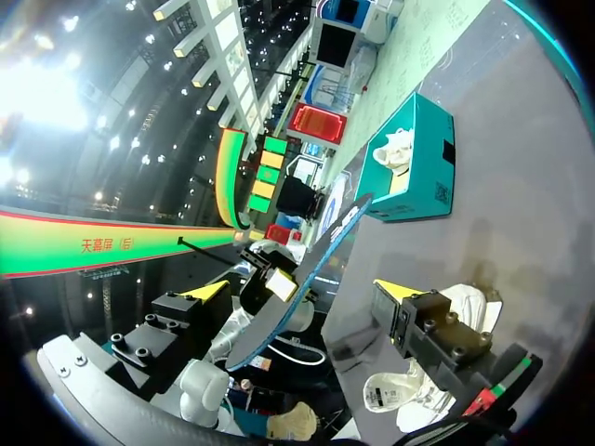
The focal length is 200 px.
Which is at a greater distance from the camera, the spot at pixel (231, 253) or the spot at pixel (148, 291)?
spot at pixel (231, 253)
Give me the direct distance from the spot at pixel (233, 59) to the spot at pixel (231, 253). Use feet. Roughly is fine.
26
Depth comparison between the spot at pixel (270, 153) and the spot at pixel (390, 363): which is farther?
spot at pixel (270, 153)
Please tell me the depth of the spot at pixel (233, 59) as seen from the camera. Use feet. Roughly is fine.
18
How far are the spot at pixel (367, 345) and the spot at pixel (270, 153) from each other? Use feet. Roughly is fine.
26
